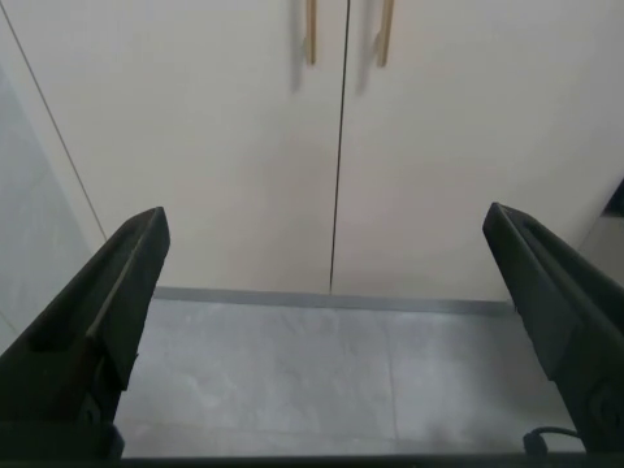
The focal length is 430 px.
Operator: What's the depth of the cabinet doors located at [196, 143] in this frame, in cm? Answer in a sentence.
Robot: The camera is 59.1 cm from the cabinet doors located at [196, 143].
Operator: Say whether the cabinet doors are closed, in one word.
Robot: Yes
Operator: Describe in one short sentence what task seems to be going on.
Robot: The gripper is facing a closed cabinet, possibly to open its doors.
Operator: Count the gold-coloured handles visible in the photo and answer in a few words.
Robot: Two handles
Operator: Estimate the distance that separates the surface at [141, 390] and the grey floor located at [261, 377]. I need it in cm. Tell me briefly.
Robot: Best guess: 22.5 cm.
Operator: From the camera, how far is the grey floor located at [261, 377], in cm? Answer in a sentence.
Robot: The depth is 79.1 cm.
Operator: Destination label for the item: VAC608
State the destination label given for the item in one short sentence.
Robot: The destination label is VAC608.
